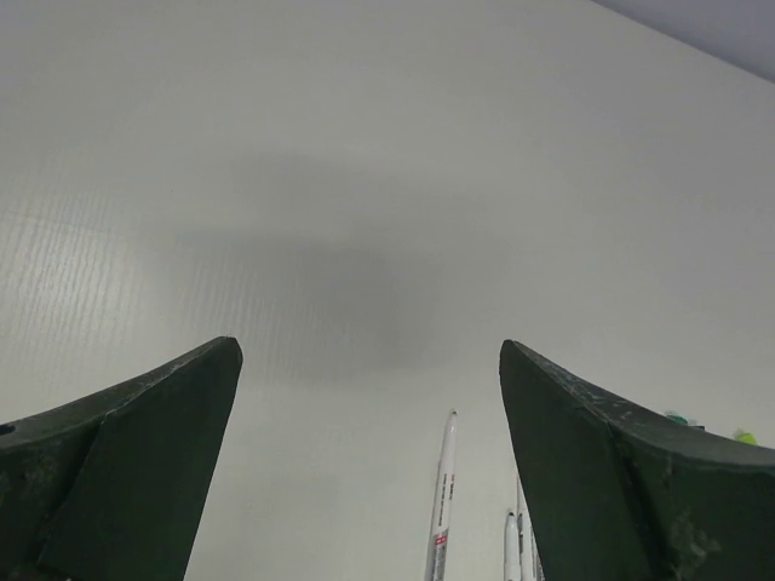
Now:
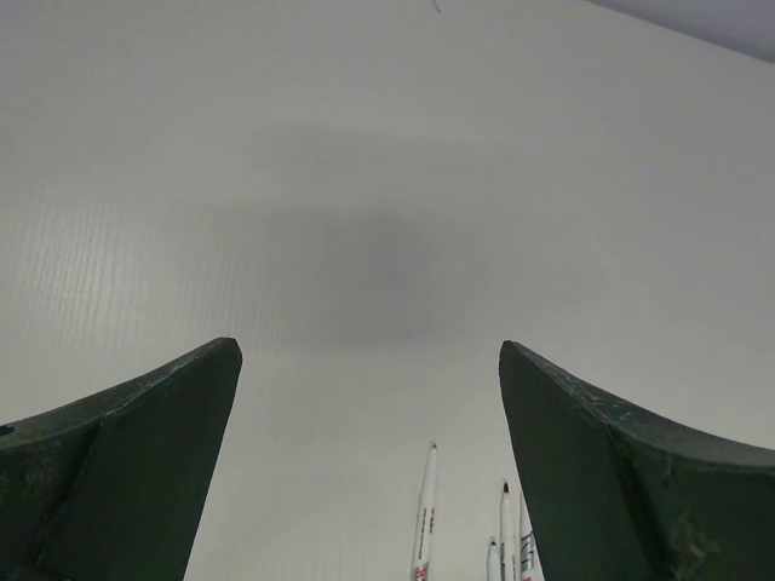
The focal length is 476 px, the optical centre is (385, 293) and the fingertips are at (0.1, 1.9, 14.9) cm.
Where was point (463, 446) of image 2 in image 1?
[482, 415]
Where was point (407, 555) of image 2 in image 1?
[426, 522]
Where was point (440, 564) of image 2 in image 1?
[459, 531]
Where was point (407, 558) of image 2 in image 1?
[426, 525]
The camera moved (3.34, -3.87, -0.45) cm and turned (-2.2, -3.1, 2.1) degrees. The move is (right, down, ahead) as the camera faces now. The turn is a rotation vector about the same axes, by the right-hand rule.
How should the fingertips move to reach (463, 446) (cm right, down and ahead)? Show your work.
Match in image 1: (482, 415)
Lens distortion: small
Without the rotation = (482, 415) rotated by (2.2, 3.1, -2.1) degrees = (512, 393)
Disparity in y = 393 - 446 = -53 px
Pixels from centre = 393 - 293 = 100 px
Depth = (focal length * move down - pixels from centre * move ahead) / disparity = (476 * (-3.87) - 100 * (-0.45)) / (-53) = (-1842.12 - (-45)) / (-53) = -1797.12 / (-53) = 33.9 cm
Right of the camera = (x - centre x) * depth / focal length = (463 - 385) * 33.9 / 476 = 5.6 cm
Down from the camera = (y - centre y) * depth / focal length = (446 - 293) * 33.9 / 476 = 10.9 cm
Offset = (right, down, depth) - fingertips = (5.6, 10.9, 33.9) - (0.1, 1.9, 14.9) = (5.5, 9.0, 19.0) cm
Between the fingers? no
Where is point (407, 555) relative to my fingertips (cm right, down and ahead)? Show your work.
Match in image 1: (426, 522)
Lens distortion: small
Without the rotation = (426, 522) rotated by (2.2, 3.1, -2.1) degrees = (459, 499)
Disparity in y = 499 - 555 = -56 px
Pixels from centre = 499 - 293 = 206 px
Depth = (focal length * move down - pixels from centre * move ahead) / disparity = (476 * (-3.87) - 206 * (-0.45)) / (-56) = (-1842.12 - (-92.7)) / (-56) = -1749.42 / (-56) = 31.2 cm
Right of the camera ≈ 1.4 cm
Down from the camera ≈ 17.4 cm
Offset = (right, down, depth) - fingertips = (1.4, 17.4, 31.2) - (0.1, 1.9, 14.9) = (1.3, 15.5, 16.3) cm
Between the fingers? no
